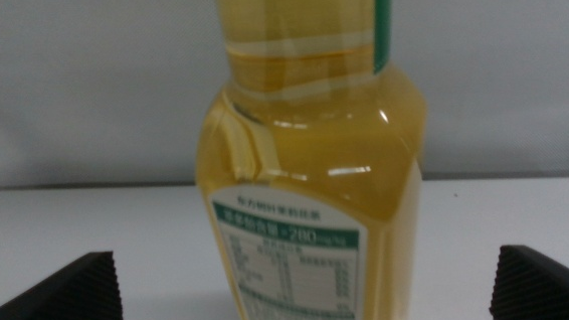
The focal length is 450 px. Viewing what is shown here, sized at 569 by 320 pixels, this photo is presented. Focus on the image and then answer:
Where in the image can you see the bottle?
[310,181]

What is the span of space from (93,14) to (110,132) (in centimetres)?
8.0

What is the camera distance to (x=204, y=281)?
23.8cm

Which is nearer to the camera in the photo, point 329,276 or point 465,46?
point 329,276

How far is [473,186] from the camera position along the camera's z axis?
0.275 metres

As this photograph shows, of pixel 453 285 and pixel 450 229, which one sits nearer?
pixel 453 285

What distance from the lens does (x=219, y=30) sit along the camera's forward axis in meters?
0.249

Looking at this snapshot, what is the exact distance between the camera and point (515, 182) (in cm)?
27.5

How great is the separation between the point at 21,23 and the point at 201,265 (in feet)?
0.536

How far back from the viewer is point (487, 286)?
0.223 metres

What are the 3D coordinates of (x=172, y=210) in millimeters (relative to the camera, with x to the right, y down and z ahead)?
(-70, 32, 282)

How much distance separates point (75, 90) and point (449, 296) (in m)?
0.238

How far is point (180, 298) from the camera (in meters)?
0.232

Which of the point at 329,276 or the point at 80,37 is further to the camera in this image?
the point at 80,37

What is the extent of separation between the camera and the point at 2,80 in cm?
27.1

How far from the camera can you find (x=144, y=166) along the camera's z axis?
0.314 m

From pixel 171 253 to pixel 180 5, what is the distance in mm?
135

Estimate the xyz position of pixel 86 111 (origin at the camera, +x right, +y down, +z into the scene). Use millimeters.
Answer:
(-123, -30, 285)
